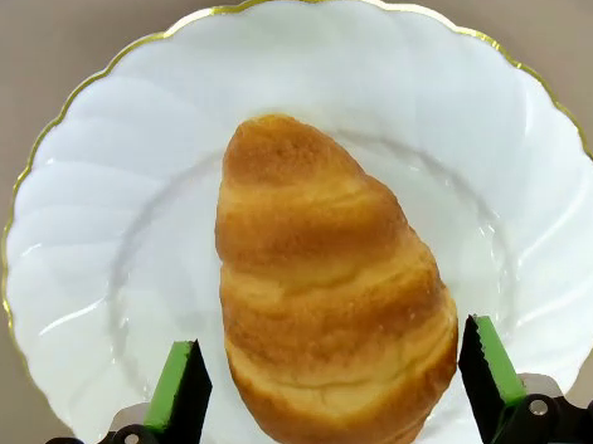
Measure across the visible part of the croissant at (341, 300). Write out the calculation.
True size ≈ 6.3 cm
Endpoints: (223, 311), (447, 292)
Size in the image = √((447 − 223)² + (311 − 292)²) = 225 px
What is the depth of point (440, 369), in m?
0.118
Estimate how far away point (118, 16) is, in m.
0.120
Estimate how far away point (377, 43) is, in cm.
11.4
